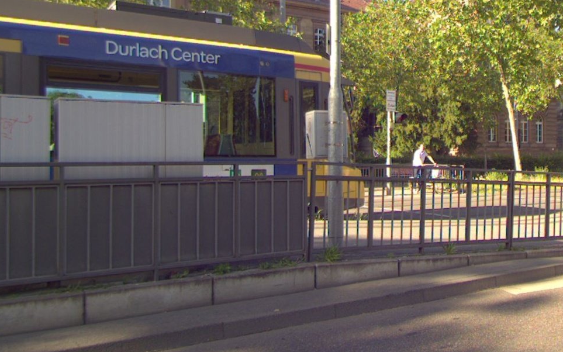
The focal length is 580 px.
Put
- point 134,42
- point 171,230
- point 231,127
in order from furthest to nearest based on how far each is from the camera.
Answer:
point 231,127 → point 134,42 → point 171,230

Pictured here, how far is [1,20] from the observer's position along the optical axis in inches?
306

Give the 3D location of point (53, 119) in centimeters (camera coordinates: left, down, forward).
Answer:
(172, -42, 469)

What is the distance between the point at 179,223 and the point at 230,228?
451 mm

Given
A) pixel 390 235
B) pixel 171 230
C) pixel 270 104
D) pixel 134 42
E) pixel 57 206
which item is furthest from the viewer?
pixel 270 104

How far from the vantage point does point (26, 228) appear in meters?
4.57

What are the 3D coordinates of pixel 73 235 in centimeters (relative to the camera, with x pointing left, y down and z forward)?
(158, 43, 475)

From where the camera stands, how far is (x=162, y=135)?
506 centimetres

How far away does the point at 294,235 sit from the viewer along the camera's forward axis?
18.3ft

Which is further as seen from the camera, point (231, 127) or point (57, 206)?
point (231, 127)

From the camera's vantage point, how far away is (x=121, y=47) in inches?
331

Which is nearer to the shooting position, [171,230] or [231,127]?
[171,230]

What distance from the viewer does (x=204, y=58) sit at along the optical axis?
896 centimetres

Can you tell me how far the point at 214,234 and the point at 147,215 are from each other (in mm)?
604

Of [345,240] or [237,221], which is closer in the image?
[237,221]

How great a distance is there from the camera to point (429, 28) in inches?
897

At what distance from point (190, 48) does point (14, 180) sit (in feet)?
15.7

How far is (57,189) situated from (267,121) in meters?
5.12

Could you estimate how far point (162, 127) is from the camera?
5022 mm

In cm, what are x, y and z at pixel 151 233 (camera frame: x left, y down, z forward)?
(104, 44, 493)

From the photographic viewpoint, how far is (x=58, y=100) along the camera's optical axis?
4.70 metres

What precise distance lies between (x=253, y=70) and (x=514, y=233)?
4.73m

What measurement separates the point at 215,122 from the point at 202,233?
21.6 feet
